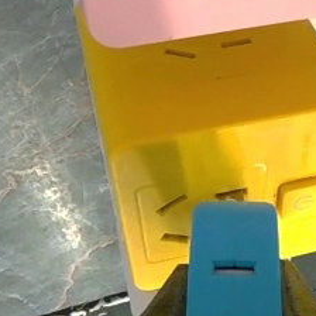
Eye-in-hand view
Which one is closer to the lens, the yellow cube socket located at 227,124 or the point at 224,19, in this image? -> The point at 224,19.
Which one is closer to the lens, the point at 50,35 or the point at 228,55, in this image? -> The point at 228,55.
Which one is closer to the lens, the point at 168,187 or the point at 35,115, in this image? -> The point at 168,187.
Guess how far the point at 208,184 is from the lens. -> 14.2 cm.
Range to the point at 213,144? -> 13.3 cm.
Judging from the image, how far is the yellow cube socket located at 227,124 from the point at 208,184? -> 1.8 cm.
